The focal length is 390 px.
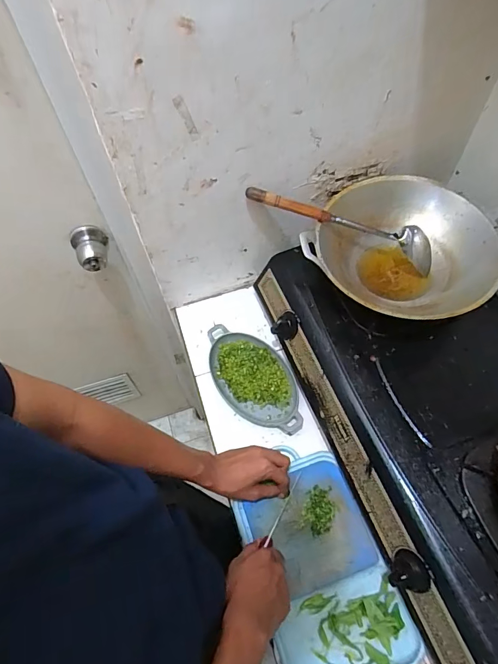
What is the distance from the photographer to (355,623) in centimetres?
54.9

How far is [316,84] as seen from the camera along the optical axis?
0.537 meters

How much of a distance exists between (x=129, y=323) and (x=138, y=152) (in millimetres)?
521

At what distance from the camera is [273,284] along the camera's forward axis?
0.771 meters

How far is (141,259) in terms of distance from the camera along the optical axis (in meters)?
0.801

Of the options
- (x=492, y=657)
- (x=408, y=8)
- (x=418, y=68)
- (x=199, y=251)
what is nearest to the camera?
(x=492, y=657)

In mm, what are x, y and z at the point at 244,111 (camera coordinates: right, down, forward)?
(-7, -305, 539)

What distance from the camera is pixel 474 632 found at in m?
0.463

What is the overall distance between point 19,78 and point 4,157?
12.2 centimetres

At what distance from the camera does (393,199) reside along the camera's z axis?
2.326 feet

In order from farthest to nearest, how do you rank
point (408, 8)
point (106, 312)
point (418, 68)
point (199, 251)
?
point (106, 312) > point (199, 251) > point (418, 68) > point (408, 8)

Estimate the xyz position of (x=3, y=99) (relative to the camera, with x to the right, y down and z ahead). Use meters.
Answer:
(-0.316, -0.299, 0.499)

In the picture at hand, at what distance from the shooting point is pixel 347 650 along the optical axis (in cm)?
54.1

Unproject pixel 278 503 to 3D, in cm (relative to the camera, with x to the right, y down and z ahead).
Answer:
(4.7, 27.5, 62.3)

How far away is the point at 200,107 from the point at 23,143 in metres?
0.263

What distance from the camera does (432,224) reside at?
27.35 inches

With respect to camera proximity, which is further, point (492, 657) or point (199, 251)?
point (199, 251)

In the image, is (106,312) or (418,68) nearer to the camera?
(418,68)

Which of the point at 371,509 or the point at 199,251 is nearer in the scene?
the point at 371,509

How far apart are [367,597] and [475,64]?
2.689 ft

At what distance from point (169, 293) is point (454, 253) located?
1.773 ft

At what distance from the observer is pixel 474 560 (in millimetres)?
497

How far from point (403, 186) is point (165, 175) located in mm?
418
